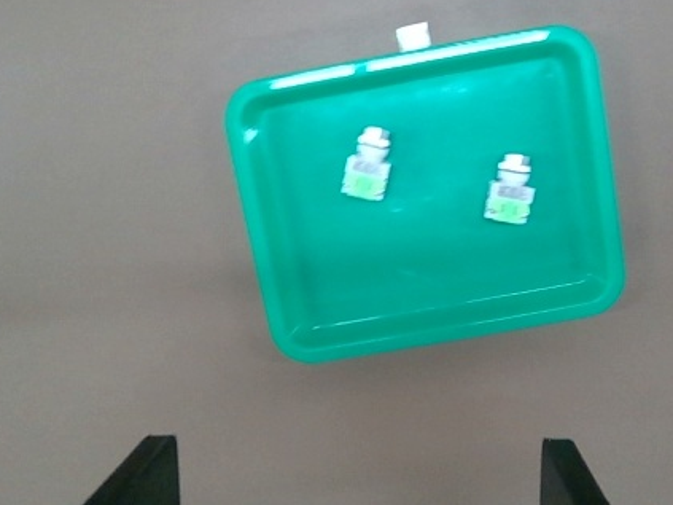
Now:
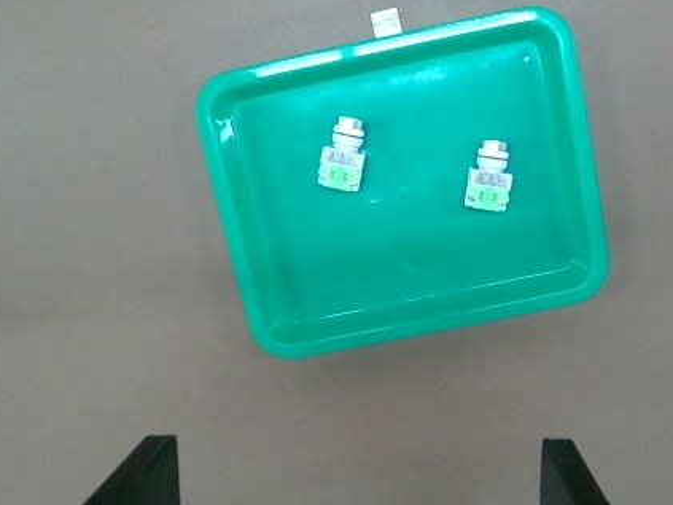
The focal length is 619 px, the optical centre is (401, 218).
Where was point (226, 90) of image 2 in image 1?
[255, 98]
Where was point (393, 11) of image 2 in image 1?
[423, 26]
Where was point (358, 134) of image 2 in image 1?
[384, 144]
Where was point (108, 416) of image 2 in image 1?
[127, 415]
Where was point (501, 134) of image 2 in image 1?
[524, 148]
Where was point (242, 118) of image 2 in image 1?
[270, 126]
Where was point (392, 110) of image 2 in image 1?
[417, 122]
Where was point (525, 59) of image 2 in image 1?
[549, 76]
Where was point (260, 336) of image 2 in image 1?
[281, 340]
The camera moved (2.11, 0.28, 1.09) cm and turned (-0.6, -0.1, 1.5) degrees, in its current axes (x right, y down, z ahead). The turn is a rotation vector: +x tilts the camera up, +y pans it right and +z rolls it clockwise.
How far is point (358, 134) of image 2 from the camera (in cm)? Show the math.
Same point in image 1: (384, 144)
Lens distortion: small
Without the rotation = (384, 144) rotated by (0.6, 0.1, -1.5) degrees = (383, 138)
Parallax in x = 383 - 358 = 25 px
Pixels from centre = 383 - 401 = -18 px
Depth = (focal length * move right - pixels from centre * move ahead) / parallax = (619 * 2.11 - (-18) * 1.09) / 25 = (1306.09 - (-19.62)) / 25 = 1325.71 / 25 = 53.0 cm
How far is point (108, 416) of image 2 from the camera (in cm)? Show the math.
Same point in image 1: (127, 415)
Lens distortion: small
Without the rotation = (127, 415) rotated by (0.6, 0.1, -1.5) degrees = (134, 415)
Parallax in x = 134 - 108 = 26 px
Pixels from centre = 134 - 401 = -267 px
Depth = (focal length * move right - pixels from centre * move ahead) / parallax = (619 * 2.11 - (-267) * 1.09) / 26 = (1306.09 - (-291.03)) / 26 = 1597.12 / 26 = 61.4 cm
